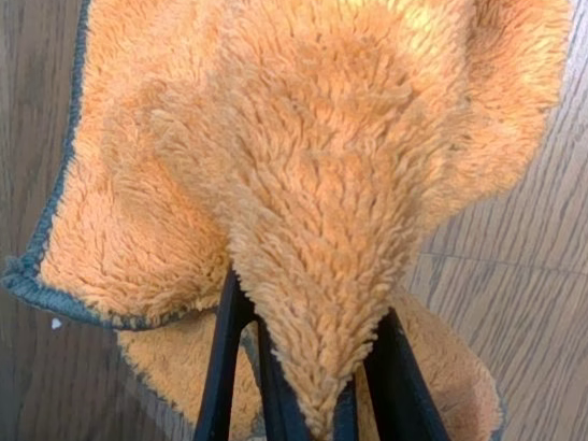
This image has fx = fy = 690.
What's the z-distance of point (x=558, y=158) from the camera? Tell me briefly.

Its depth is about 45 cm.

What's the z-distance of point (x=62, y=351) from the camera? Tell me briefly.

Its depth is about 48 cm.

What's the z-distance of point (x=38, y=346) from the camera? Tell me briefly.

Its depth is about 48 cm.

What's the z-distance of point (x=63, y=32) from the camera? Tell me briefly.

Its depth is about 42 cm.

